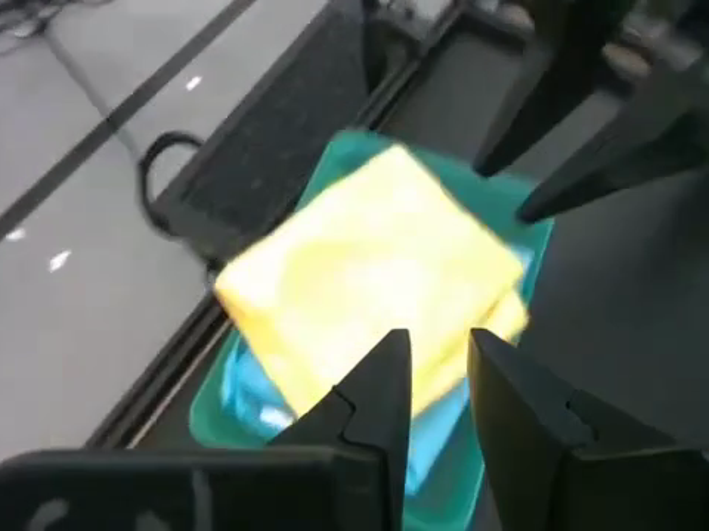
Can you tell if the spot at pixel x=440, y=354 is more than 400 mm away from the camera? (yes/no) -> No
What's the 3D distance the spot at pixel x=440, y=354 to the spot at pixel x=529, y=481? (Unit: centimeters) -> Roughly 24.4 cm.
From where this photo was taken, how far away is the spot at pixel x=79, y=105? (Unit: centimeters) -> The depth is 167.6 cm.
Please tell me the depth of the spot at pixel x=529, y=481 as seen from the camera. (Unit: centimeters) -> Its depth is about 6.8 cm.
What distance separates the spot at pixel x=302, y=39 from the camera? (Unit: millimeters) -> Estimated at 932 mm.
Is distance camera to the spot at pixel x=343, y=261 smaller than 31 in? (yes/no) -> Yes
